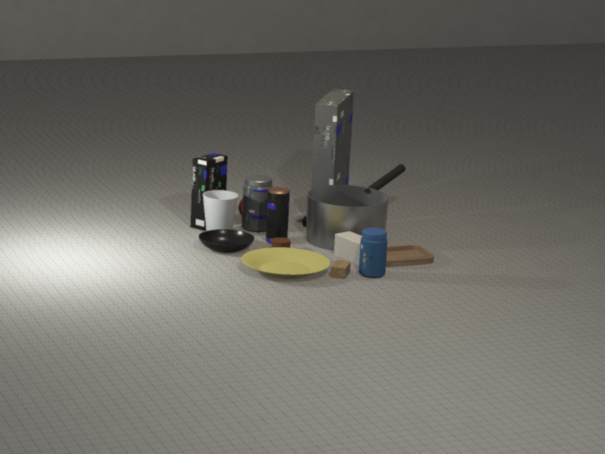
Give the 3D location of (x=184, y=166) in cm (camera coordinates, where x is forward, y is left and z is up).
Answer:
(503.6, 33.1, 16.9)

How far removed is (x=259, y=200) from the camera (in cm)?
442.5

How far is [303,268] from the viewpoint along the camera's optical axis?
4180mm

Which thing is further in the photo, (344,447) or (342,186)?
(342,186)

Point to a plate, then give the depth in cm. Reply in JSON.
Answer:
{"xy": [285, 262], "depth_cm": 421.7}

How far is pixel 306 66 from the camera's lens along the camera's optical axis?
21.318 feet

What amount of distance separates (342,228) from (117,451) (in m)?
1.317

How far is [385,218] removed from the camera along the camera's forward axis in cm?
437.7

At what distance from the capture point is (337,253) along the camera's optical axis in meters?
4.285

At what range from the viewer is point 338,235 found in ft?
14.021

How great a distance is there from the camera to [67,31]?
639.4 cm

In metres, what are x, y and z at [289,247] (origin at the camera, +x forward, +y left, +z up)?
(4.258, 0.031, -0.049)

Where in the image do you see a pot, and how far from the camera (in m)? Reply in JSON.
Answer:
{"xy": [346, 209], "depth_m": 4.300}

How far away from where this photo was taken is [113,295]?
3934 mm

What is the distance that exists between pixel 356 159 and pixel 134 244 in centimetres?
109.6

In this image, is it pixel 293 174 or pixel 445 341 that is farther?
pixel 293 174

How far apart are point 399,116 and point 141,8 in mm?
1206

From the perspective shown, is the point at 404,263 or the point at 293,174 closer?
the point at 404,263

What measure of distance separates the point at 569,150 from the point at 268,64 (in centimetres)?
144.3
